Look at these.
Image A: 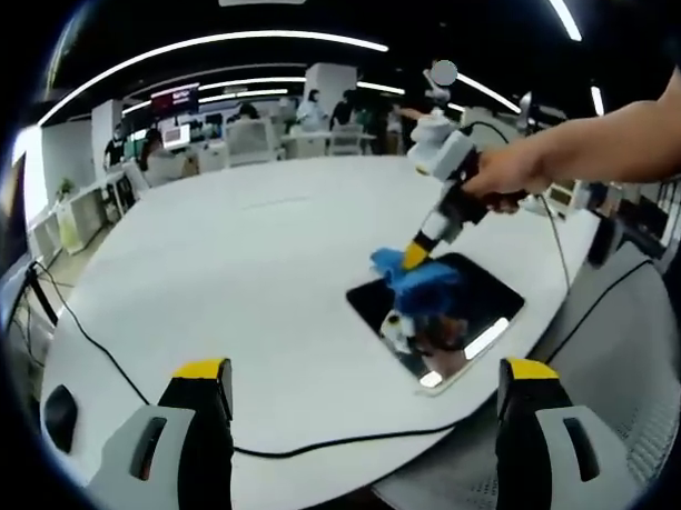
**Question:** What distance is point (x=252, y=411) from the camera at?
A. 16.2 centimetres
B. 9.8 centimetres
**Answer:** A

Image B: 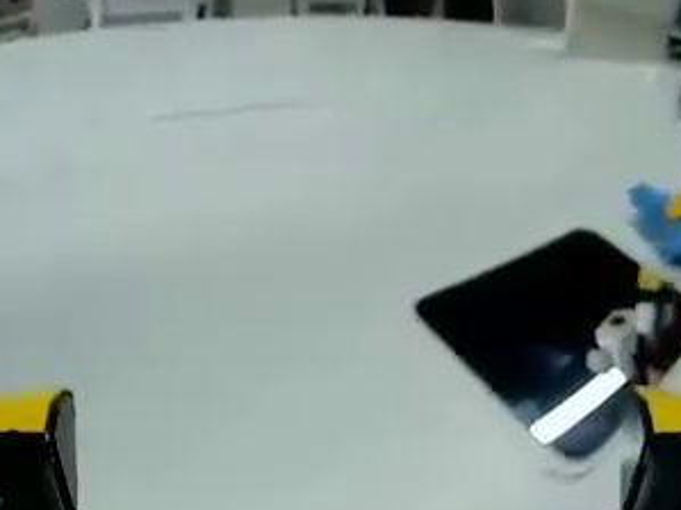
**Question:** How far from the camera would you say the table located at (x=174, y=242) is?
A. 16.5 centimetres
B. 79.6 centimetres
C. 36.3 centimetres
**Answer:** C

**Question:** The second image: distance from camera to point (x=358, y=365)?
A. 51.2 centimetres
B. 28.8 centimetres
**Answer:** B

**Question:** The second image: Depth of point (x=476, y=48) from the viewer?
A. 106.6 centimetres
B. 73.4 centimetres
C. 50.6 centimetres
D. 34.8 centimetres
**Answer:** A

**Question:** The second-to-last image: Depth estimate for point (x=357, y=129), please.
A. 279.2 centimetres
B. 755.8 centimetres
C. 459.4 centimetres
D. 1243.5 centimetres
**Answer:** A

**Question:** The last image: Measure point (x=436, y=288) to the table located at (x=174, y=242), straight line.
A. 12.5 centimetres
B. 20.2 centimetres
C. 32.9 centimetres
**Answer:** B

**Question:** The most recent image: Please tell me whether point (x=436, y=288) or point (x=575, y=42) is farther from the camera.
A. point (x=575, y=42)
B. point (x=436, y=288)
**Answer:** A

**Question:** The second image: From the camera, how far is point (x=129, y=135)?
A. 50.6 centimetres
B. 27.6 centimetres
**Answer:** A

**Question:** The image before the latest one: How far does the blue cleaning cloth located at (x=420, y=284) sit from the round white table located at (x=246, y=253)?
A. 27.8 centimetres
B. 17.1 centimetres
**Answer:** A

